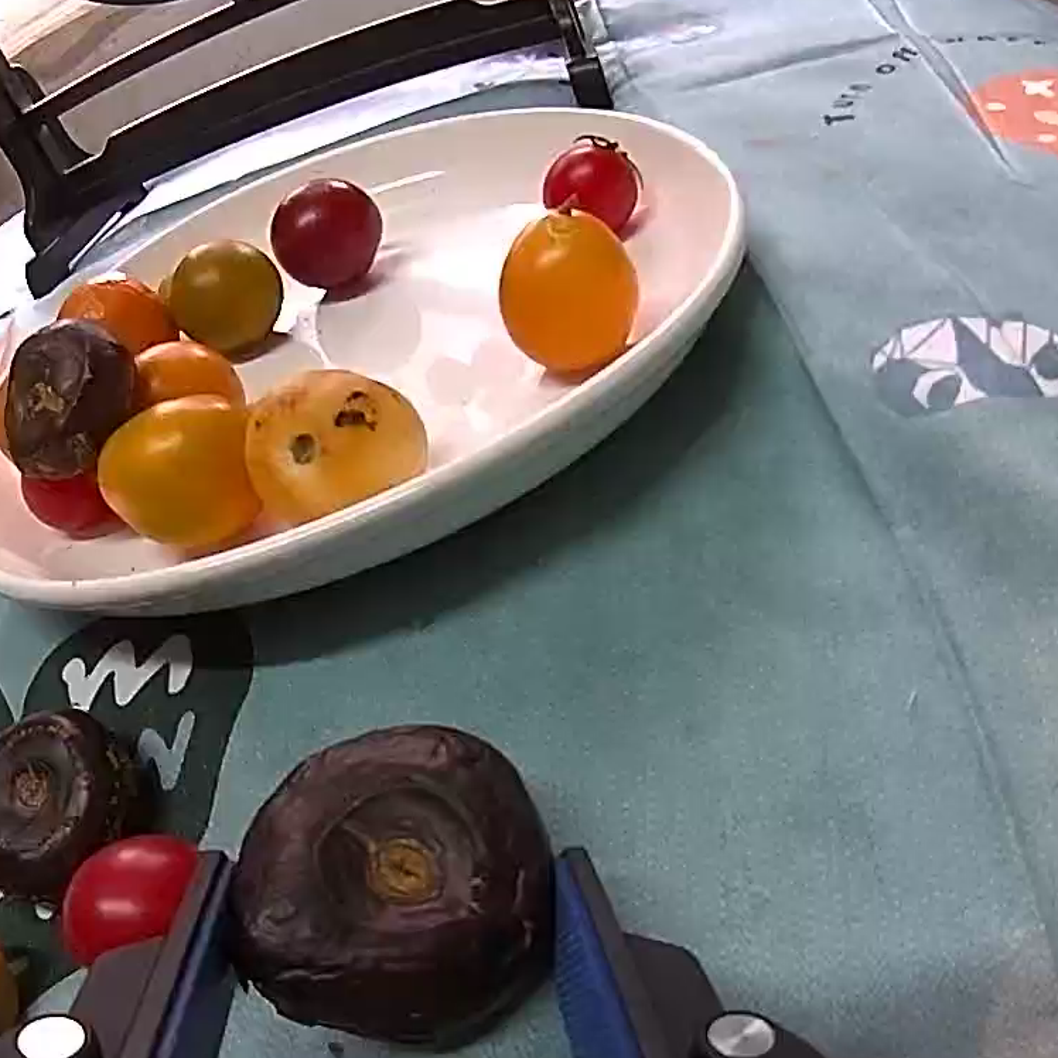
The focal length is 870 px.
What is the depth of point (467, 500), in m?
0.163
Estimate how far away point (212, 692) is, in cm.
18.6
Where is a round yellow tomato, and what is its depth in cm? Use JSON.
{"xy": [565, 282], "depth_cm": 18.6}
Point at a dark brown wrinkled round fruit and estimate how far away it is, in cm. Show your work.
Location: (392, 888)
Edges: (232, 886), (550, 886)
Span in the image = 550 − 232 = 318 px
True span ≈ 4.3 cm
Depth = focal length × true span / span in the image = 870 × 4.3 / 318 = 11.8 cm
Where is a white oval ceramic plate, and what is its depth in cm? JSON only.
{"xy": [454, 185], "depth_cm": 29.4}
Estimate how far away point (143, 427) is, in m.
0.192
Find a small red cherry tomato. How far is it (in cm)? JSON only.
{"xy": [596, 180], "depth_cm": 23.0}
